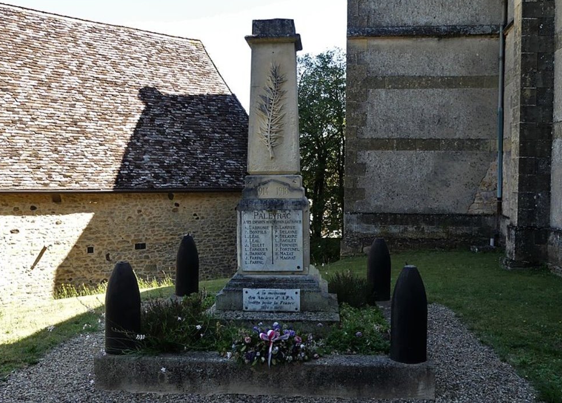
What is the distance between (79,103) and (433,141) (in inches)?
380

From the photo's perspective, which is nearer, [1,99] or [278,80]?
[278,80]

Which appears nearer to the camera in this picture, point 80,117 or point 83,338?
point 83,338

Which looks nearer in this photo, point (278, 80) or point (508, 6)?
point (278, 80)

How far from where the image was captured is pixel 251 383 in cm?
471

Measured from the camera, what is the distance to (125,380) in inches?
189

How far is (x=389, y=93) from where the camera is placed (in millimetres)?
13633

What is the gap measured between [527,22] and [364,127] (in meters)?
4.57

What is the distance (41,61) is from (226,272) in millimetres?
7937

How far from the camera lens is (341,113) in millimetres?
21479

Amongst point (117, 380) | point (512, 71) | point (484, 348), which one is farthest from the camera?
point (512, 71)

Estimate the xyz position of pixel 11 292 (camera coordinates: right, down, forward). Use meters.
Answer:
(-6.24, 2.10, 12.16)

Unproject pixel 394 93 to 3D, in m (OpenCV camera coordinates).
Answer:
(2.96, -2.80, 13.62)

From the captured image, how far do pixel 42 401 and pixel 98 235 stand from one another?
30.1 feet

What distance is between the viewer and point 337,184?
71.9 ft

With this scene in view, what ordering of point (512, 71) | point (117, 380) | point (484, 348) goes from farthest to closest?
point (512, 71), point (484, 348), point (117, 380)

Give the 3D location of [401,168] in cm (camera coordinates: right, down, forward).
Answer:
(312, -84, 1359)

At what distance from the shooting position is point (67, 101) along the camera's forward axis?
47.4 ft

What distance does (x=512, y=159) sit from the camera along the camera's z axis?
1081 centimetres

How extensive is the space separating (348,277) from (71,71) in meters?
11.3

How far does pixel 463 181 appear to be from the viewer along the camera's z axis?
44.2 feet

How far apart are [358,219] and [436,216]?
6.57 ft

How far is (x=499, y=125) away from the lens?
1311 centimetres
